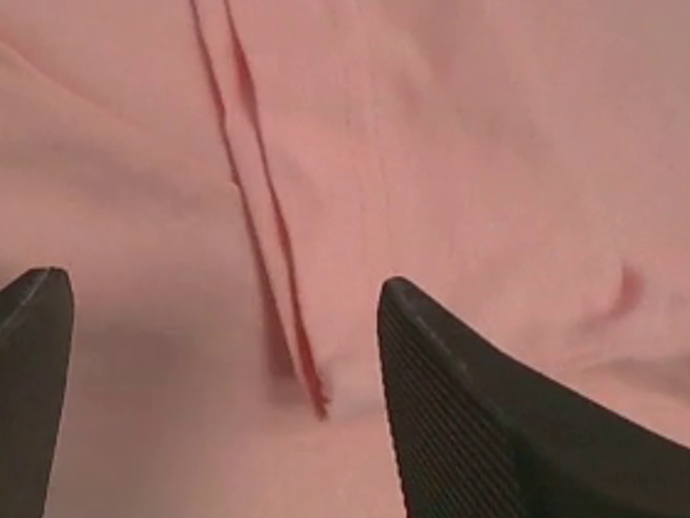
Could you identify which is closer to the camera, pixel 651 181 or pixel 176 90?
pixel 176 90

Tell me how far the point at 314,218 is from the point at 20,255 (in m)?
0.059

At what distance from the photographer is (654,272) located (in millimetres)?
238

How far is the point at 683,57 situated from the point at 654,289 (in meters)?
0.055

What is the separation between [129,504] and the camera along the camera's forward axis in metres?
0.187

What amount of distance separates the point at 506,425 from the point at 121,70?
0.115m

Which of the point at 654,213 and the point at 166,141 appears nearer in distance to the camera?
the point at 166,141

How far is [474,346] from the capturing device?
0.115 m

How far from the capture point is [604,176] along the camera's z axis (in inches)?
9.03

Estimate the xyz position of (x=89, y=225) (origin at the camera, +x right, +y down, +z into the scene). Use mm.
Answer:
(-48, -6, 178)

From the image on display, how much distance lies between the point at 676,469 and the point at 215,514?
0.130m

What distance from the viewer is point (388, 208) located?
20.5 centimetres

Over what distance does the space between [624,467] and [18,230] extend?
124mm

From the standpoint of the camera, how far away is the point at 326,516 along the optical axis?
206 millimetres

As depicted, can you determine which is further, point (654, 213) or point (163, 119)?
point (654, 213)

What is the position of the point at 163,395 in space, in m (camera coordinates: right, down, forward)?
(-0.035, 0.027, 0.188)

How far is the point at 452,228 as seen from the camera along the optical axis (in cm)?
21.3

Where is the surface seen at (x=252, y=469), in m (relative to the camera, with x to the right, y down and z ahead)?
(-0.019, 0.042, 0.198)

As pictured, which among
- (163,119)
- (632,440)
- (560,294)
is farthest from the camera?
(560,294)

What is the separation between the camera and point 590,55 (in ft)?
0.736

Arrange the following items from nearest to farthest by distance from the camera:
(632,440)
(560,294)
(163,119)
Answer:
(632,440), (163,119), (560,294)

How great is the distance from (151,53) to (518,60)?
83mm

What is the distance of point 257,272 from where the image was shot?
0.194m
